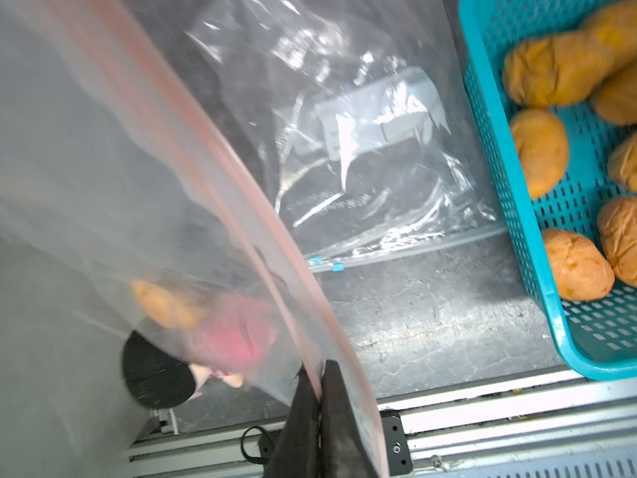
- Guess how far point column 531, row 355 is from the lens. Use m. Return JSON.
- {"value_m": 0.328}
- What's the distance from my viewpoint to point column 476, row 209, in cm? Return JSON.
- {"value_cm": 32.9}
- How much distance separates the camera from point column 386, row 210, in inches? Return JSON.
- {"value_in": 13.8}
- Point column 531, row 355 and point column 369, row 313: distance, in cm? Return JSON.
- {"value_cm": 19.8}
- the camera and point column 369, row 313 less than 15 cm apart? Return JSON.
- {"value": false}
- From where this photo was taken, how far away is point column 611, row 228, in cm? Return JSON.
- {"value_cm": 27.5}
